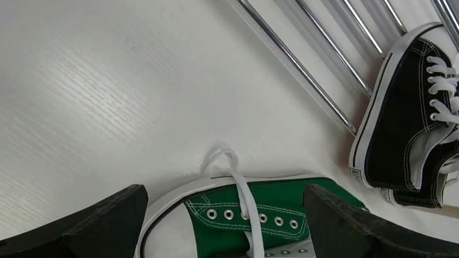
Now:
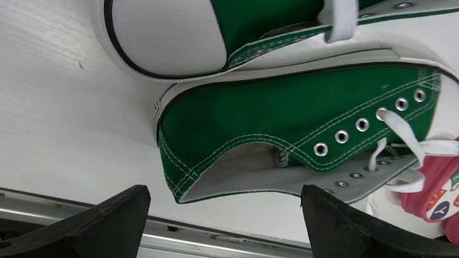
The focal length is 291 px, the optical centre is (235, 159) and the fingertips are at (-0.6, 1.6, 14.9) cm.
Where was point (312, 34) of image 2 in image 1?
out of view
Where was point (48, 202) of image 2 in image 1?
out of view
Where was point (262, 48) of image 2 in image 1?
out of view
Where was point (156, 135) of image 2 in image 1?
out of view
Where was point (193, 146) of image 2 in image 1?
out of view
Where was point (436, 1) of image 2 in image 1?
[299, 253]
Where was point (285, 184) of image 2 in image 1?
out of view
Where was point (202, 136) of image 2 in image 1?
out of view
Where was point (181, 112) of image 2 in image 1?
out of view
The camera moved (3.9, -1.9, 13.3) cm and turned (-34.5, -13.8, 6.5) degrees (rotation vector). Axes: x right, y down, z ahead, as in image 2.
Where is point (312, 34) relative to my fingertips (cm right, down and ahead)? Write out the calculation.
Match in image 1: out of view, so can't triangulate
Depth ≈ 14.0 cm
Right of the camera = (x − centre x) × depth / focal length = (312 − 235) × 14.0 / 291 = 3.7 cm
Down from the camera = (y − centre y) × depth / focal length = (34 − 159) × 14.0 / 291 = -6.0 cm
Offset = (right, down, depth) − fingertips = (3.7, -6.0, 14.0) − (-0.6, 1.6, 14.9) = (4.3, -7.6, -0.9) cm
Between the fingers? no
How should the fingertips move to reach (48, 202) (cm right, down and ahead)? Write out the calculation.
Match in image 1: out of view, so can't triangulate
Depth ≈ 22.1 cm
Right of the camera ≈ -14.4 cm
Down from the camera ≈ 3.4 cm
Offset = (right, down, depth) − fingertips = (-14.4, 3.4, 22.1) − (-0.6, 1.6, 14.9) = (-13.8, 1.8, 7.2) cm
Between the fingers? no
